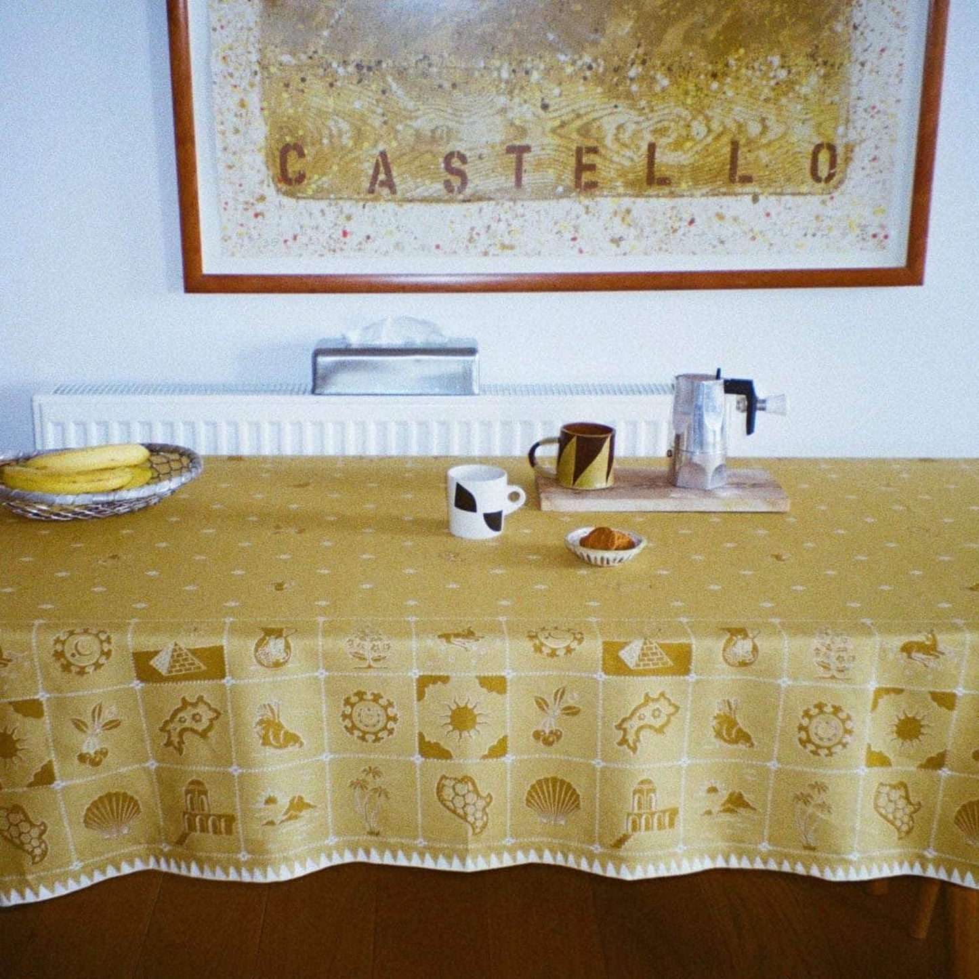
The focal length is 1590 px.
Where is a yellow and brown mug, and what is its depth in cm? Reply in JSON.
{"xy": [580, 455], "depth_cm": 212.6}
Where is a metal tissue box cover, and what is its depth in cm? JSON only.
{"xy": [396, 362], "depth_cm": 269.9}
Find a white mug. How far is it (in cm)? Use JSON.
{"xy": [480, 501], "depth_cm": 197.0}
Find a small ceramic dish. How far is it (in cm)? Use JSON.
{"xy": [603, 554], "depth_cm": 188.0}
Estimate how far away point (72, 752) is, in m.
1.740
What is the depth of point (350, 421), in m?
2.736
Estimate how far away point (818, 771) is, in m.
1.744
